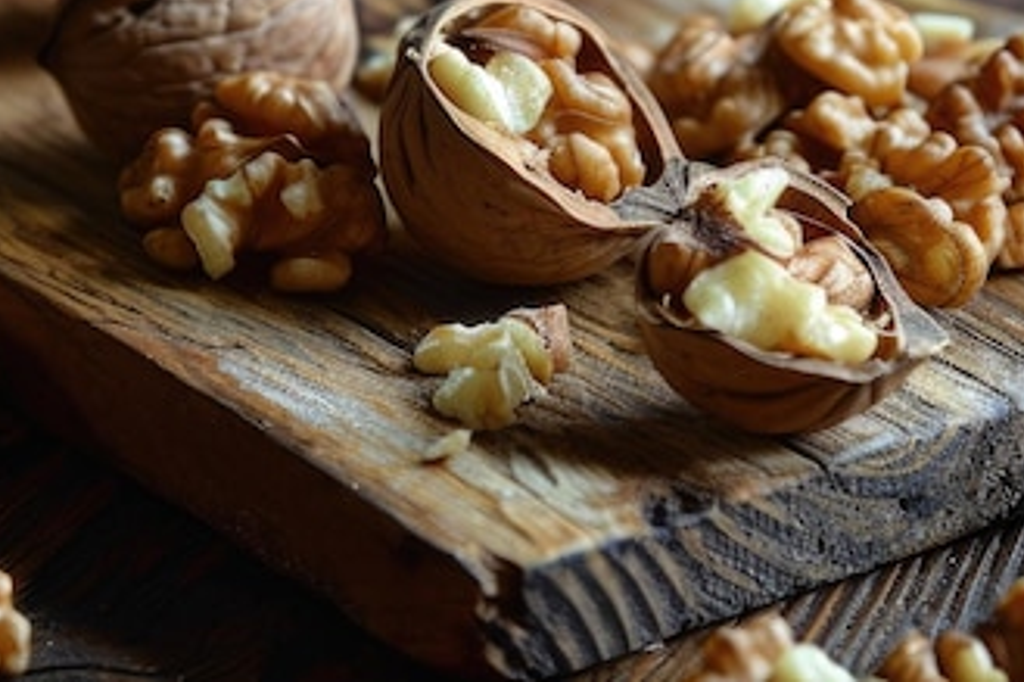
**I'd like the distance from the camera to the point at (443, 51). Report lengths in millimeters.**
472 mm

**Camera-to-walnut on table at (259, 185) range? Report lengths in millimeters.**
478 mm

**What's the range from the camera to the whole walnut at (194, 20)? Report lengths in millimeters.**
503 mm

